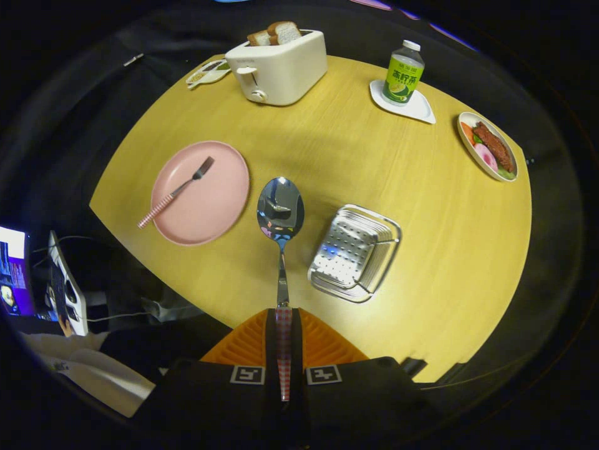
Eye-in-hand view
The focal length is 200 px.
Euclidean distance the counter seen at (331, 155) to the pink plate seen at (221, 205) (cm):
20.2
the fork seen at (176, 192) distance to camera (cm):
31.8
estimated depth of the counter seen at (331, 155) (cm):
31.9
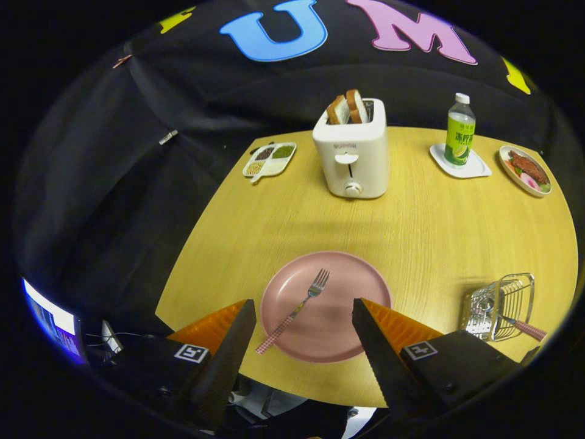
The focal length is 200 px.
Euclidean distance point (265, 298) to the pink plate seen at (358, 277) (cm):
15.3
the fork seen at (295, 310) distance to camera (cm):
28.4
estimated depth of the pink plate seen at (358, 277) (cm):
28.6
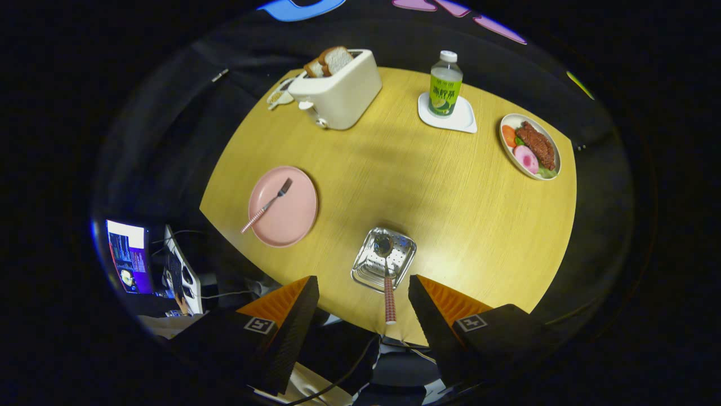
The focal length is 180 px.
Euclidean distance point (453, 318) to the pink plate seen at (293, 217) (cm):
38.7
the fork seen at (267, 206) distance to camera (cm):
40.6
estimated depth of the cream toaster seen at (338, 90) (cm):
27.1
